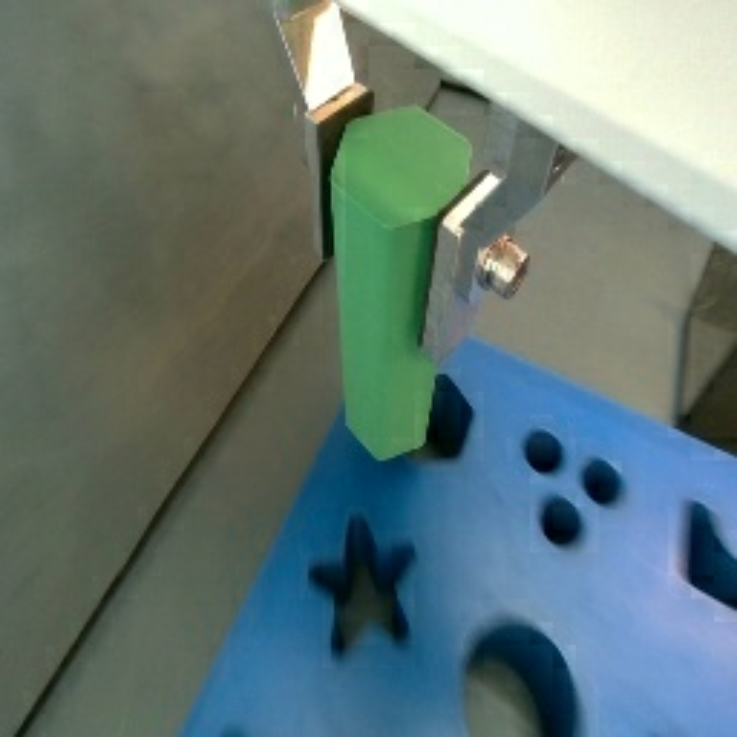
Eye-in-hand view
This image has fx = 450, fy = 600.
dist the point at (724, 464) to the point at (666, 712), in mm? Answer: 94 millimeters
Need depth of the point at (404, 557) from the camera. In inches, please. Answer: 7.9 inches
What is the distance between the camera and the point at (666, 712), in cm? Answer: 16.1 centimeters
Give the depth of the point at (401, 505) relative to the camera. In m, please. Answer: 0.204 meters
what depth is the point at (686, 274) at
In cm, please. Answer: 33.2 centimeters
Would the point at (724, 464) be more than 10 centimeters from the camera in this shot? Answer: yes
